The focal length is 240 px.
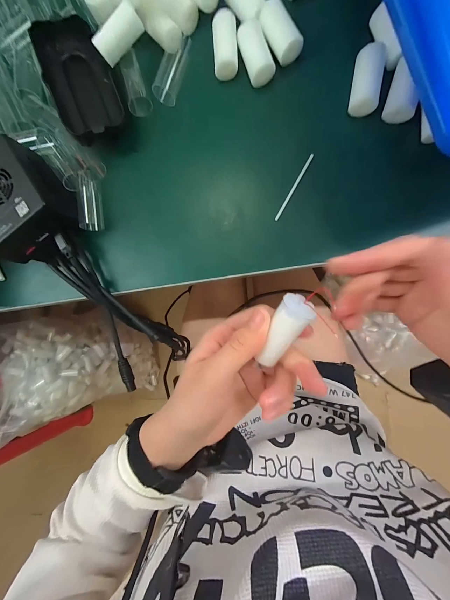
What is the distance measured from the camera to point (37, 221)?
20.2 cm

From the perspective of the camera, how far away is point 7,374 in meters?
0.661

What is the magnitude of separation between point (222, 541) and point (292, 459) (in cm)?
10.9

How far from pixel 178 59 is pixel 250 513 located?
41.9 cm

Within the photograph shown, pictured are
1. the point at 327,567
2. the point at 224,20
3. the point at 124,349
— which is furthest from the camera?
the point at 124,349

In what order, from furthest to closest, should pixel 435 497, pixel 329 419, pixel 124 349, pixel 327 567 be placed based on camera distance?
pixel 124 349 → pixel 329 419 → pixel 435 497 → pixel 327 567

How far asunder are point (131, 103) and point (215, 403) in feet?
0.862

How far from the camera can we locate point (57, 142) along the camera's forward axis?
0.226m

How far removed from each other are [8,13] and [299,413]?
557 mm

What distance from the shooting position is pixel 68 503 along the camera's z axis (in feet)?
0.736

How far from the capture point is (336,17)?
19.1 centimetres

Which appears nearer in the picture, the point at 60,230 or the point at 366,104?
the point at 366,104

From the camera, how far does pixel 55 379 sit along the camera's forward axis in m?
0.615

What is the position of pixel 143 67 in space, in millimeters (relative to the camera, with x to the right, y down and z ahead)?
(-74, -209, 214)

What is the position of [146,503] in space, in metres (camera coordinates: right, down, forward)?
(-0.066, 0.172, 0.200)

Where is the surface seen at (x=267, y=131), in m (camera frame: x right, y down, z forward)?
(0.043, -0.167, 0.237)

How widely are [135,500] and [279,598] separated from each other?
0.393 feet

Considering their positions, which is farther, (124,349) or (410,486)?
(124,349)

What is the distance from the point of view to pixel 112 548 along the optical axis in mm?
217

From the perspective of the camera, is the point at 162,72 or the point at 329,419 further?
the point at 329,419

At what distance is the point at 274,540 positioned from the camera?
0.562 feet

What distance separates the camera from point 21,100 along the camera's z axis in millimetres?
234

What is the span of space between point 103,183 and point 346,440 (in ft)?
1.253
